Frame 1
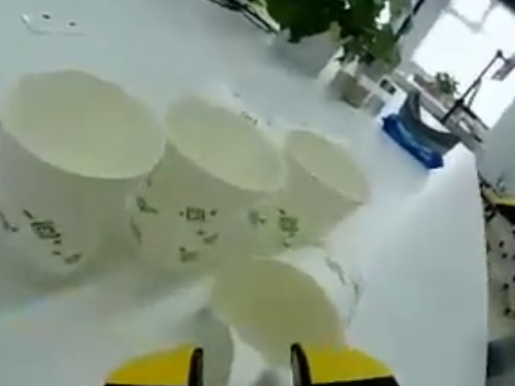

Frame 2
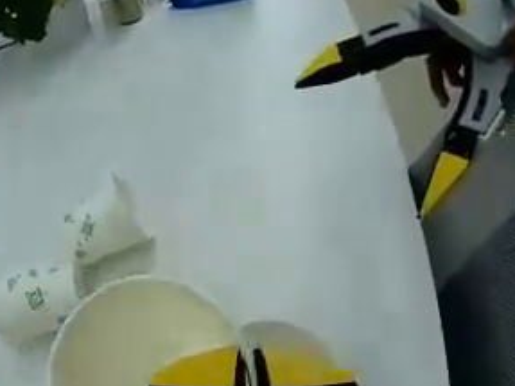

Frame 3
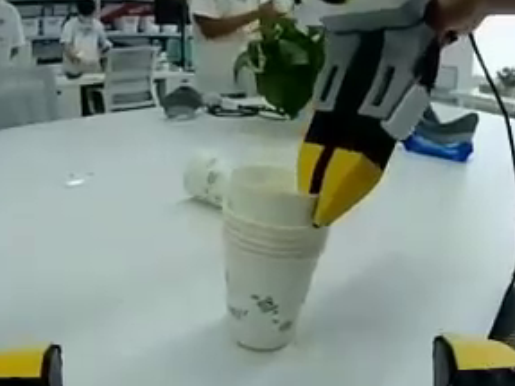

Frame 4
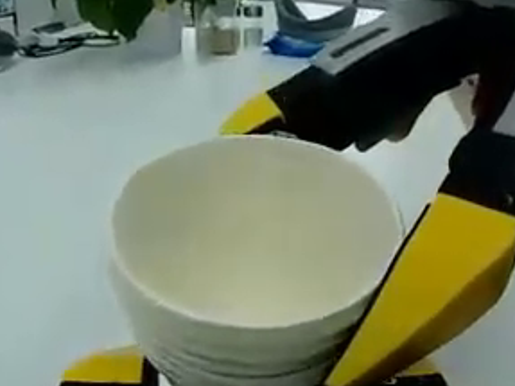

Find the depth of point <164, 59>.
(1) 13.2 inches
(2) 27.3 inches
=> (2)
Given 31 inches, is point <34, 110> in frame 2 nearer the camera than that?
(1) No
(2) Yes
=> (2)
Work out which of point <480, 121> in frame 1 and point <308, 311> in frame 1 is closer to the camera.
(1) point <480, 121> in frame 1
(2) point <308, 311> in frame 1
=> (2)
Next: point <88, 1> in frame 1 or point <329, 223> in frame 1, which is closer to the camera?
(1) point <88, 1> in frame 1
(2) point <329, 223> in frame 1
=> (2)
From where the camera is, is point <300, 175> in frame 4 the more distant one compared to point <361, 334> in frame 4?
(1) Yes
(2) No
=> (1)
